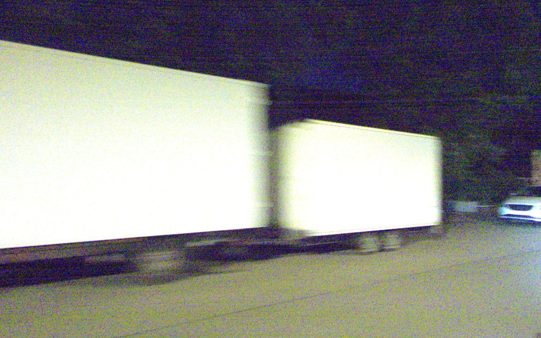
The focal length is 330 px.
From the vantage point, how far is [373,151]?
24.6 ft

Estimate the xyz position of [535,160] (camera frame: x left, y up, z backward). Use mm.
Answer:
(-16420, 495, -21380)

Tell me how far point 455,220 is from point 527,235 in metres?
2.84

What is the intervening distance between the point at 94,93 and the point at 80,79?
0.23 metres

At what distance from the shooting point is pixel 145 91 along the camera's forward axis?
4.85 metres

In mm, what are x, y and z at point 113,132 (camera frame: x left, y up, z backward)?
(2207, 490, -4595)

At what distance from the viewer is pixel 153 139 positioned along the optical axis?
487 centimetres

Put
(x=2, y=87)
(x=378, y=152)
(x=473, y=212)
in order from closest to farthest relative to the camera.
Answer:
(x=2, y=87)
(x=378, y=152)
(x=473, y=212)

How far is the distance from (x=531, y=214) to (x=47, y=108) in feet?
51.6

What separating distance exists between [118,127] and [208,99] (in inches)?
57.1

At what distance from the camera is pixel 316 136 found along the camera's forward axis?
6.59 meters

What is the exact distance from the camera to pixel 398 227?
26.6 feet

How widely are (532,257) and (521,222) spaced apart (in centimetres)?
792

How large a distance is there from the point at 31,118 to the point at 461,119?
1654 cm

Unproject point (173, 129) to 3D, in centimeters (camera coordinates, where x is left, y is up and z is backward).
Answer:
(147, 58, -503)

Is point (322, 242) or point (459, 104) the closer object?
point (322, 242)

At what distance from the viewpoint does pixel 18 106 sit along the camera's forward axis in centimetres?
404

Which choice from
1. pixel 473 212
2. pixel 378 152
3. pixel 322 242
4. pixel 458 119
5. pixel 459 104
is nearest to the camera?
pixel 378 152

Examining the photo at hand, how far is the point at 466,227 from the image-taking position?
38.1 feet

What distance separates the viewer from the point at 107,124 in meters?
4.56

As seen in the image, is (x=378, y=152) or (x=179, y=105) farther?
(x=378, y=152)

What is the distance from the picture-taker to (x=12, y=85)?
400 centimetres

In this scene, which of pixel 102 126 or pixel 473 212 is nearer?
pixel 102 126
